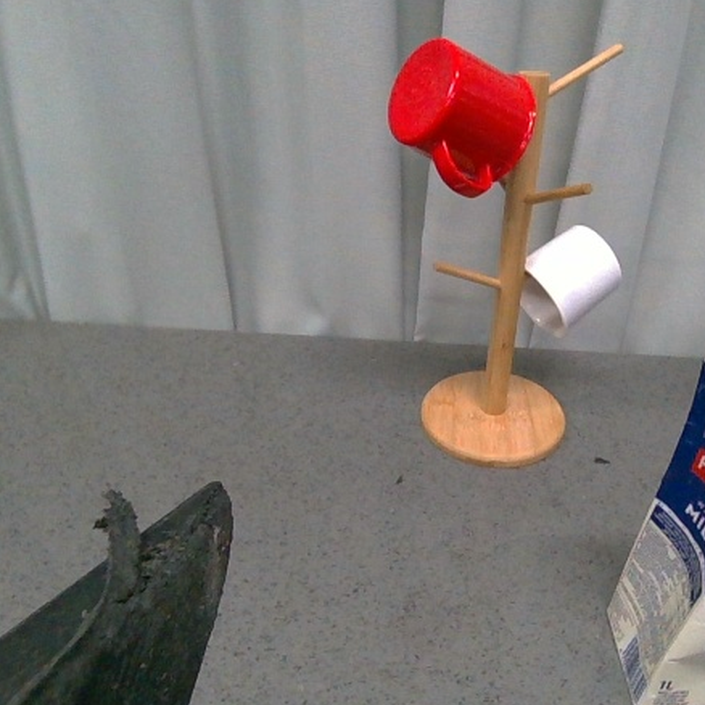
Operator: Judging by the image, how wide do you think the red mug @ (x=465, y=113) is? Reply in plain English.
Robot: Width-wise, the red mug @ (x=465, y=113) comes in at 9.3cm.
